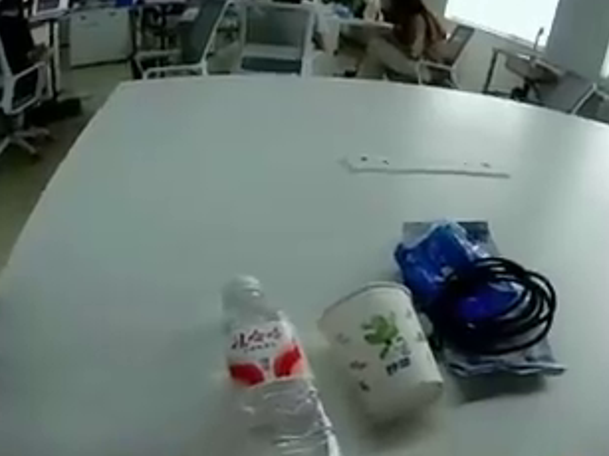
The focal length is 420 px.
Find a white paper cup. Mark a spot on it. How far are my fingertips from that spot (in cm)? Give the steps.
Where the fingertips would meet: pixel (359, 446), depth ≈ 12.4 cm
White paper cup: pixel (369, 328), depth ≈ 27.4 cm
Ahead = object depth - fingertip depth = 27.4 - 12.4 = 15.0 cm
Right of the fingertips ≈ 0.4 cm
Down from the fingertips ≈ -2.3 cm
Straight-line distance = √(ahead² + right² + down²) = √(15.0² + 0.4² + (-2.3)²) = 15.2 cm
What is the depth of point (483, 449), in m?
0.278
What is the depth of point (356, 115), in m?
0.800
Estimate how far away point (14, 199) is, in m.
1.684
